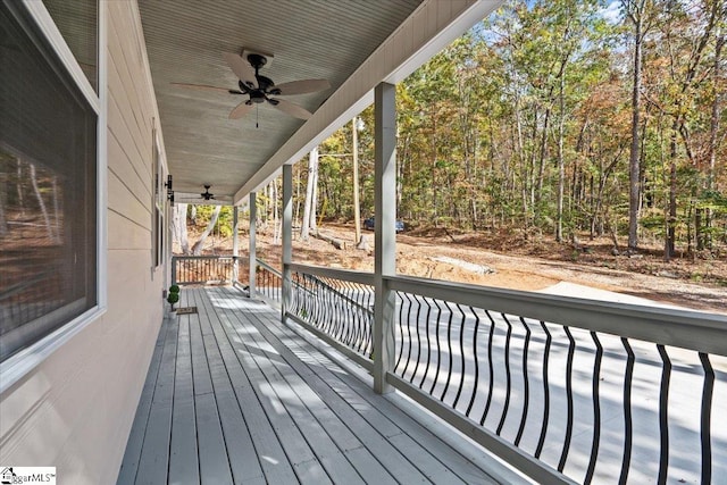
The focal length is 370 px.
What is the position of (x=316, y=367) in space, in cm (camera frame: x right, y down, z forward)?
(-43, 115, 340)

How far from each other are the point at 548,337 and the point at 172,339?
4.21 meters

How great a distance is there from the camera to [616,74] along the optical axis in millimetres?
11969

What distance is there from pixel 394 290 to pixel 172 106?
316cm

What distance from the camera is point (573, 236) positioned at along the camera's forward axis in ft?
46.2

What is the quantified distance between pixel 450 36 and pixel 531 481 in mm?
2464

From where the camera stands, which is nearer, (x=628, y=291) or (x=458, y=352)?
(x=458, y=352)

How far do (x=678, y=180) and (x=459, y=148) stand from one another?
29.2ft

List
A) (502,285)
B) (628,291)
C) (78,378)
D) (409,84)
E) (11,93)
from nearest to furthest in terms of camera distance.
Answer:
(11,93)
(78,378)
(628,291)
(502,285)
(409,84)

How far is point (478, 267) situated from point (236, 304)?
338 inches

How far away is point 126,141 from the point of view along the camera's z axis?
1953 millimetres

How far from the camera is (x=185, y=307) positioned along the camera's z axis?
256 inches

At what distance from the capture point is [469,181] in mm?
17250

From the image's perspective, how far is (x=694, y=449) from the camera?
2.31 m

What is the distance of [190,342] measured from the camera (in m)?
4.29

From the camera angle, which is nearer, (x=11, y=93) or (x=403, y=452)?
(x=11, y=93)

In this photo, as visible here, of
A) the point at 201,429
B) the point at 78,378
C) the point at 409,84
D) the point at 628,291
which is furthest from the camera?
the point at 409,84

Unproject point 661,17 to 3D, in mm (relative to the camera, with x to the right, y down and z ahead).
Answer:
(8283, -6248, 10250)

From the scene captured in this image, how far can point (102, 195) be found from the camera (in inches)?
52.7

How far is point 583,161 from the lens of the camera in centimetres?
1412

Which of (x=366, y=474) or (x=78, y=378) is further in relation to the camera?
(x=366, y=474)

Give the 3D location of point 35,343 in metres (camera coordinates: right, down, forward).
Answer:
(-0.71, 0.22, 0.80)

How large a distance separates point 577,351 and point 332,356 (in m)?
3.41
